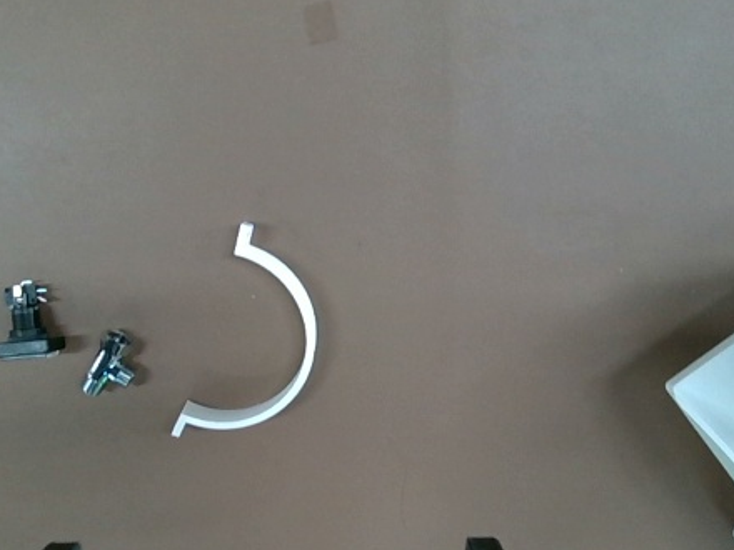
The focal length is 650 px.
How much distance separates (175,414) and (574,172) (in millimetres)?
394

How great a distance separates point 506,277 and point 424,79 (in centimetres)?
17.3

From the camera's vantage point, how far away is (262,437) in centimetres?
56.6

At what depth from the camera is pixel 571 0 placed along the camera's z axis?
0.51 metres

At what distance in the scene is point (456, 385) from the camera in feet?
1.85

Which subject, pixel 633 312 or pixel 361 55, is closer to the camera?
pixel 361 55

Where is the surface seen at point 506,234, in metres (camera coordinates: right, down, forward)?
(0.113, -0.033, 0.542)

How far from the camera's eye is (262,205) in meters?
0.53

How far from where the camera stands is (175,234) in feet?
1.75

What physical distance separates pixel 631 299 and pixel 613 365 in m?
0.06

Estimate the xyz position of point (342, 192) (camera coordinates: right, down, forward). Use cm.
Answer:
(-2.1, -6.7, 53.1)

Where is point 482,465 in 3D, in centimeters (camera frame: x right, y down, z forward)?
(10.3, 17.1, 57.7)

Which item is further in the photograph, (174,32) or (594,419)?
(594,419)

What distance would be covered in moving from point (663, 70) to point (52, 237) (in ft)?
1.67

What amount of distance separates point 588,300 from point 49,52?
0.48m

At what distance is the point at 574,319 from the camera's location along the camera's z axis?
0.56m

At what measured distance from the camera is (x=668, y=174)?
0.54 m

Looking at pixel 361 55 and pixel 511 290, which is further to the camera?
pixel 511 290

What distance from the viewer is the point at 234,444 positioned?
0.57m

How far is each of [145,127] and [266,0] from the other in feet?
0.45

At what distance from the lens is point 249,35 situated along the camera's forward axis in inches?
19.99
